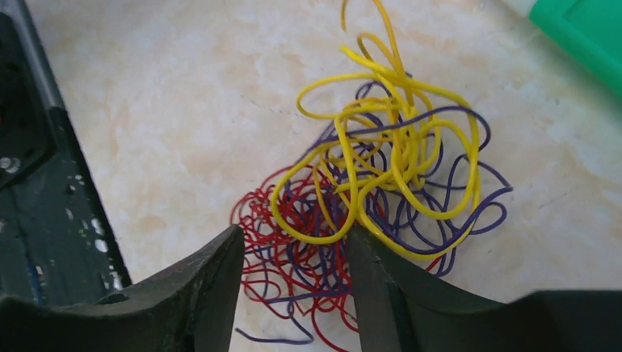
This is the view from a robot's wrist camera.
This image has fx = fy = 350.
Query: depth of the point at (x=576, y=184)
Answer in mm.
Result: 178 mm or so.
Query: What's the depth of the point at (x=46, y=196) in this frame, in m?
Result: It's 0.275 m away.
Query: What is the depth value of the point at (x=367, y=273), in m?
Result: 0.102 m from the camera.
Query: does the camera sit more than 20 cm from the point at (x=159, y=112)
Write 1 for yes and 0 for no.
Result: 1
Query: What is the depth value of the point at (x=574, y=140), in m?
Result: It's roughly 0.184 m from the lens.
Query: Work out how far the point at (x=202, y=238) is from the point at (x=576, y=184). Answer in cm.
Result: Roughly 21.7 cm.
